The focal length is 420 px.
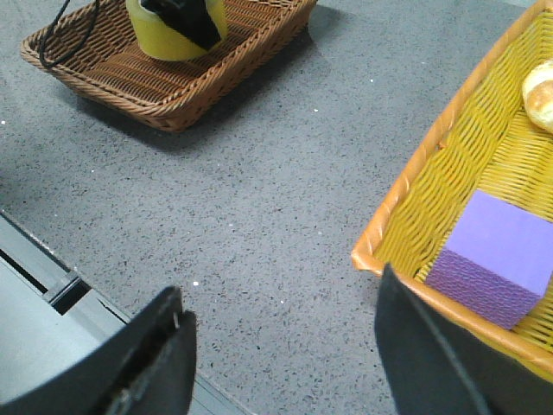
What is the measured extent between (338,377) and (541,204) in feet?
0.75

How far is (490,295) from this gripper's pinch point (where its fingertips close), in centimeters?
20.3

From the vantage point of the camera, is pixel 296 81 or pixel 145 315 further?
pixel 296 81

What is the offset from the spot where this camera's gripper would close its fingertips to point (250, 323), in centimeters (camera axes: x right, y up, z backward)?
(-2.1, -6.3, -20.6)

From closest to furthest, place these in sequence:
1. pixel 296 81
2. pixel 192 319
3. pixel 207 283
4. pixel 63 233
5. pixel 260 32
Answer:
pixel 192 319, pixel 207 283, pixel 63 233, pixel 260 32, pixel 296 81

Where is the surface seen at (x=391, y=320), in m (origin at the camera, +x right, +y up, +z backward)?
(0.028, -0.029, -0.100)

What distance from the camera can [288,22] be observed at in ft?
1.63

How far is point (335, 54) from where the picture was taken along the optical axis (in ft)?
1.81

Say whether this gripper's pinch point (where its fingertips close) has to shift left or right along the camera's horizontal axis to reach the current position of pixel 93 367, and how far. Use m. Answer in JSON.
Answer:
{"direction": "left", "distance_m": 0.035}

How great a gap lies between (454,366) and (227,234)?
0.31m

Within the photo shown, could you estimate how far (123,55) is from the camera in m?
0.56

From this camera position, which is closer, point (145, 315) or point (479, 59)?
point (145, 315)

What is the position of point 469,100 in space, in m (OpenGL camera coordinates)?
(0.177, 0.087, -0.388)

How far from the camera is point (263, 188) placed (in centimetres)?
41.0

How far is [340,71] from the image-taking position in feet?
1.73

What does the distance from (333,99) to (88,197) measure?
28.4 centimetres

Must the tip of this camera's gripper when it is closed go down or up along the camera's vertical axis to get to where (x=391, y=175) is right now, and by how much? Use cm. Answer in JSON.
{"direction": "up", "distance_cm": 5.3}

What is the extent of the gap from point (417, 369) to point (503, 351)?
0.611 feet

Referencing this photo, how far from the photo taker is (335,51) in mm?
558

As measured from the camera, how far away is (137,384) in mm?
78

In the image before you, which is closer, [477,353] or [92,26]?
[477,353]

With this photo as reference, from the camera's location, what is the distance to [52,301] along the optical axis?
35.0 centimetres

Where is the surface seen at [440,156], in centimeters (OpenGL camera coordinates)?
(13.8, 3.4, -35.3)

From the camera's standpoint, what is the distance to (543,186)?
0.38 m

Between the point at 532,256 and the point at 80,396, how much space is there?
272mm

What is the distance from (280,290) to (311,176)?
0.13m

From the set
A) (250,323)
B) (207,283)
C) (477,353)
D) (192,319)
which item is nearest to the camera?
(477,353)
